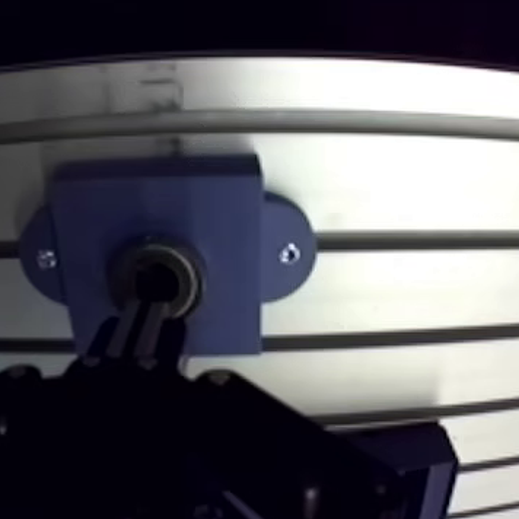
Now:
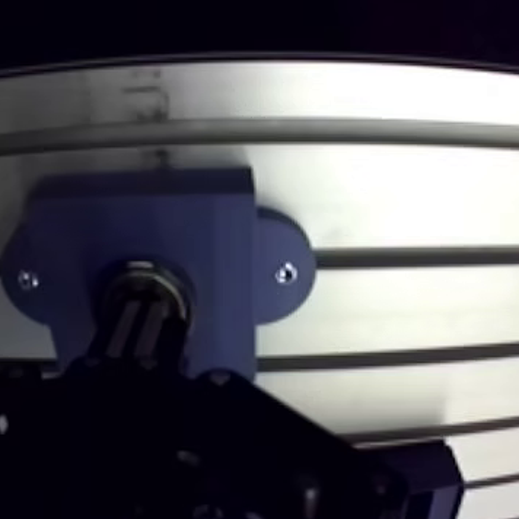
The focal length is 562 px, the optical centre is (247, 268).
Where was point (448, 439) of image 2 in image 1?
[442, 420]
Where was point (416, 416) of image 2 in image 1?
[410, 396]
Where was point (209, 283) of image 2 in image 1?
[219, 259]
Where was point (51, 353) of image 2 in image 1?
[68, 333]
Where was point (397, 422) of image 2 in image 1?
[393, 402]
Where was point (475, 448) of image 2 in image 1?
[468, 430]
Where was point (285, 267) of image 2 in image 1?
[288, 248]
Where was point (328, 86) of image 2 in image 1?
[328, 81]
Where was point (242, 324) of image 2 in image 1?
[249, 303]
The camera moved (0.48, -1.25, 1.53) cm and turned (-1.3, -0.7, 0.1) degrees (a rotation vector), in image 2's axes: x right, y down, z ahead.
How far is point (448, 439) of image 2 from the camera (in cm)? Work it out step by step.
In image 1: (442, 420)
Lens distortion: too large to triangulate
Depth by eye ≈ 26.4 cm
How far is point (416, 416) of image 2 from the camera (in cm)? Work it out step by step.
In image 1: (410, 396)
Lens distortion: too large to triangulate
Depth by eye ≈ 25.5 cm
